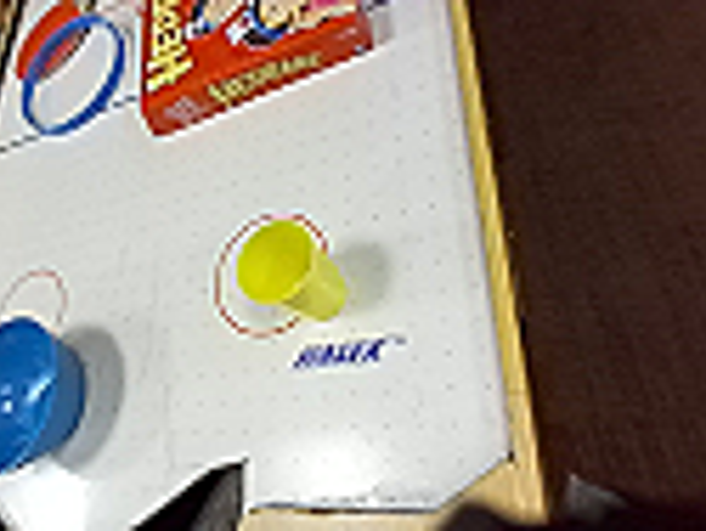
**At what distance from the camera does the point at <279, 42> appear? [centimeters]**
The camera is 51.4 cm from the point at <279, 42>.

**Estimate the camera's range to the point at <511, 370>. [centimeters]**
Roughly 35.6 cm.

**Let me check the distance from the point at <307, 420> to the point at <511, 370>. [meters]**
Best guess: 0.164 m.

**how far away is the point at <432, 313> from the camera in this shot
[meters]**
Looks like 0.404 m.

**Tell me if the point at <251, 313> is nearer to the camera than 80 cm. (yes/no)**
Yes.

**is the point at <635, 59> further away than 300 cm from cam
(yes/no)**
No.

